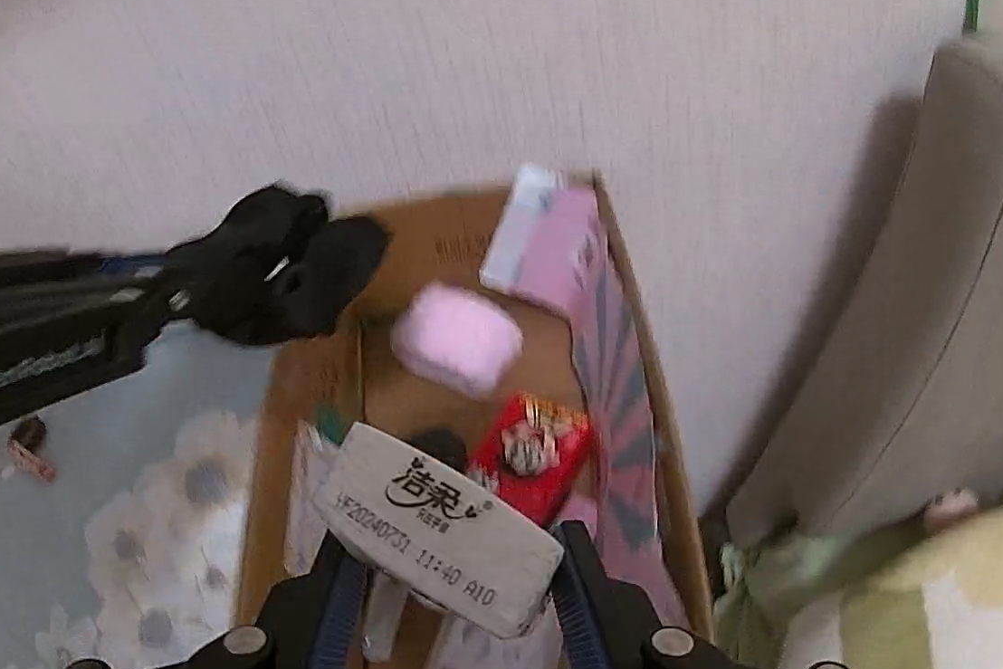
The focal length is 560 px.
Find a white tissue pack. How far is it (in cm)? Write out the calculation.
Pixel: (437, 529)
Opposite edges: (332, 463), (544, 604)
Size in the image = √((544 − 332)² + (604 − 463)²) = 255 px
Physical size ≈ 4.8 cm
Distance = focal length × physical size ÷ size in the image = 560 × 4.8 ÷ 255 = 10.5 cm
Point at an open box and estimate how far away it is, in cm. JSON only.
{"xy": [663, 411], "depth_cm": 20.3}
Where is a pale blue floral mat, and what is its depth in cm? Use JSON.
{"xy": [157, 501], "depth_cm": 33.3}
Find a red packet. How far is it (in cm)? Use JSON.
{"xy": [537, 456], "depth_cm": 28.3}
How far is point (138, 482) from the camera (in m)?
0.34
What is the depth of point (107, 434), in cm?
37.1
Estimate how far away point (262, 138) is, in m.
0.29
